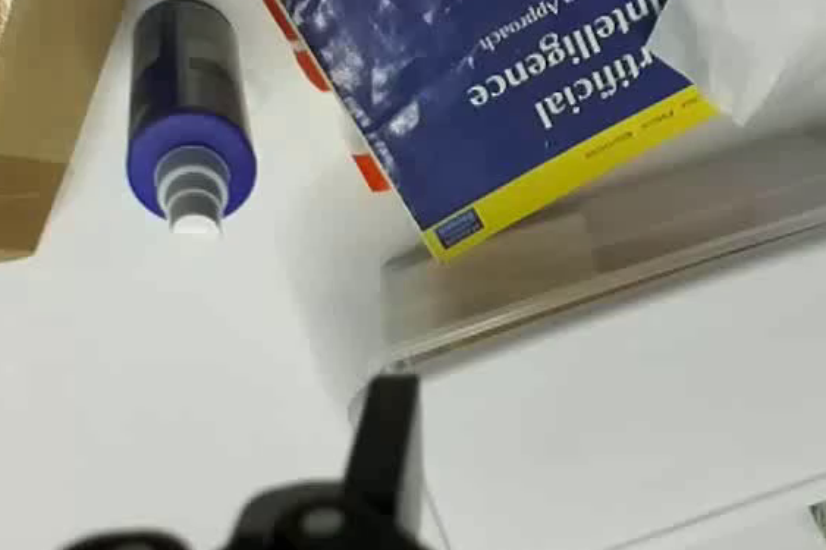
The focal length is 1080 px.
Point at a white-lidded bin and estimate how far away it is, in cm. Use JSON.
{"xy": [669, 348], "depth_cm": 57.4}
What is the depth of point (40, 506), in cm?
68.8
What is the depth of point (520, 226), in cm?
65.0
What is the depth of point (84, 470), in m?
0.681
